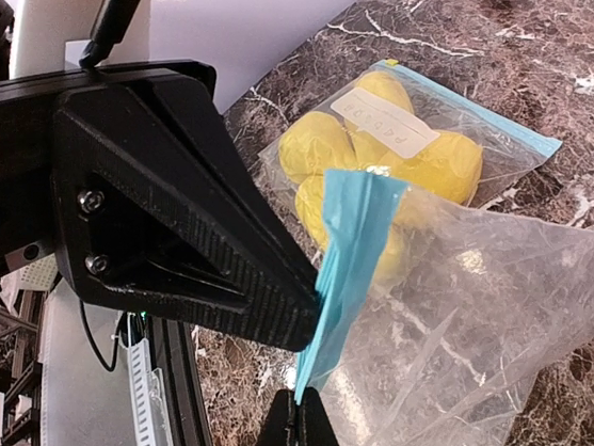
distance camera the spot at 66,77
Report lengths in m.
0.084 m
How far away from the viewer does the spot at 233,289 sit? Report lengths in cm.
8.9 cm
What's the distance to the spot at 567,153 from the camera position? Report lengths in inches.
8.7 in
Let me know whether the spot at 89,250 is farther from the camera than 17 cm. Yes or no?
No
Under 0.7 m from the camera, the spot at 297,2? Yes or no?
Yes
